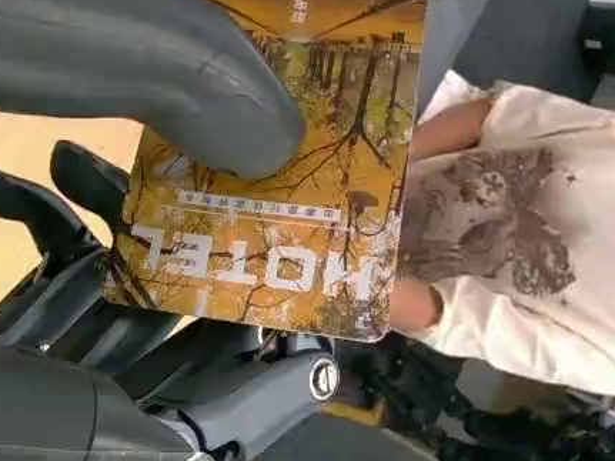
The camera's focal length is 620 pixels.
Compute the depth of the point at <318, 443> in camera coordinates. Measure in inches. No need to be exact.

91

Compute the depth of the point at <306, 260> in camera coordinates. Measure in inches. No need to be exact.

5

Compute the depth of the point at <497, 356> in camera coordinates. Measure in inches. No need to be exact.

32

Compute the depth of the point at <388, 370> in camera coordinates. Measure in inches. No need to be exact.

90

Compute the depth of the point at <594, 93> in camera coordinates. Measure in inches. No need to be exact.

123

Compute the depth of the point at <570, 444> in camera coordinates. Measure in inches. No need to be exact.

76

